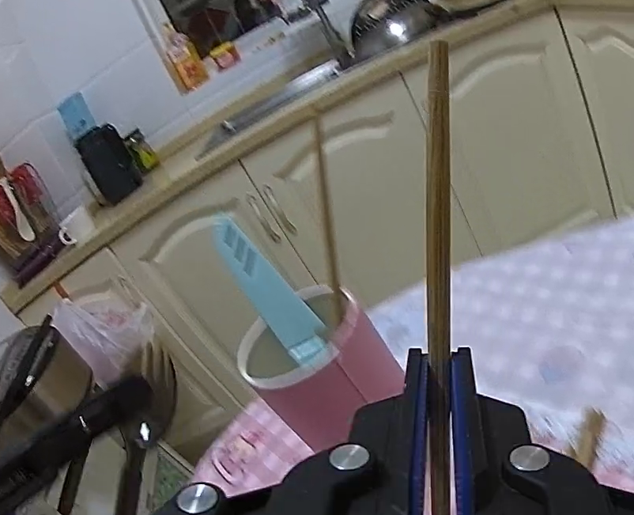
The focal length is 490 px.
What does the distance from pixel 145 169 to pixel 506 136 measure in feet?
3.84

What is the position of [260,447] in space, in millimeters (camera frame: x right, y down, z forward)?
(-53, 155, 384)

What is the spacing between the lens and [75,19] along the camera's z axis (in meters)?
1.44

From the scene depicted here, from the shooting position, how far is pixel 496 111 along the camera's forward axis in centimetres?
111.4

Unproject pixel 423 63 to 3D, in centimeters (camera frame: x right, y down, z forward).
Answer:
(23.3, -45.4, 106.1)

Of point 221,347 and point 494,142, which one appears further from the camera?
point 221,347

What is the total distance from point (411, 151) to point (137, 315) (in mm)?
818

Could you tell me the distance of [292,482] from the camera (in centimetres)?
7.7

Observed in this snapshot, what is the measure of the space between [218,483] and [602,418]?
299 millimetres

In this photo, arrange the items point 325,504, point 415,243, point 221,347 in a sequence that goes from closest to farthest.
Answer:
point 325,504 < point 415,243 < point 221,347

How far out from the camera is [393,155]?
1.16m

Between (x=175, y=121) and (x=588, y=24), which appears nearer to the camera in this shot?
(x=588, y=24)

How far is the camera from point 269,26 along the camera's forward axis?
5.218ft

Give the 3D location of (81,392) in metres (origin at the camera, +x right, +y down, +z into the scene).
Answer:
(-0.500, 0.271, 0.898)

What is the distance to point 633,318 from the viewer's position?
0.898ft

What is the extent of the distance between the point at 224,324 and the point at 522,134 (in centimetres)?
95.2

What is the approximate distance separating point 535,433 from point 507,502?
21.8 centimetres

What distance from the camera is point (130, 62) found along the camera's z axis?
1541 mm

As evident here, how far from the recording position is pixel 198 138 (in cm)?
164.9

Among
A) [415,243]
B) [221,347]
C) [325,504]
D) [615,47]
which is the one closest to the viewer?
[325,504]

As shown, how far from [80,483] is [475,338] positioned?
95.4cm

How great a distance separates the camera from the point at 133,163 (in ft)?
4.76

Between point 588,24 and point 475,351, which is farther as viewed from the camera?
point 588,24
